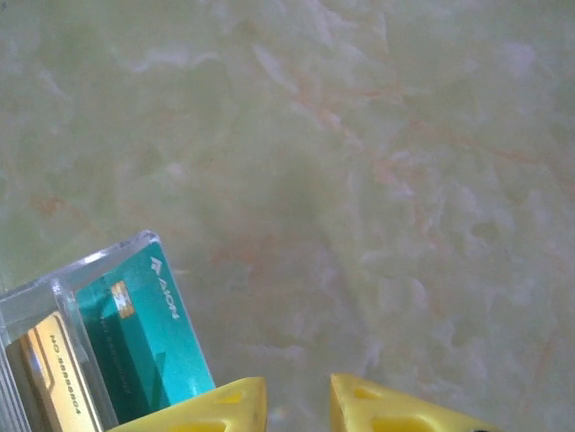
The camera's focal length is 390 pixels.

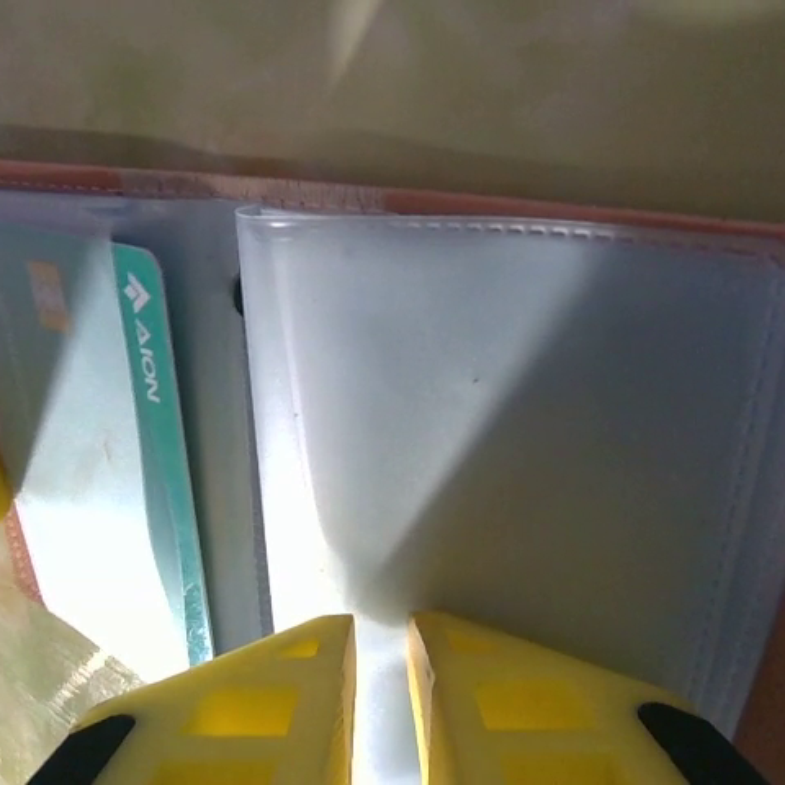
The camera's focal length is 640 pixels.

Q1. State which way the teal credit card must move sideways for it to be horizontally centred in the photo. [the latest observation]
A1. right

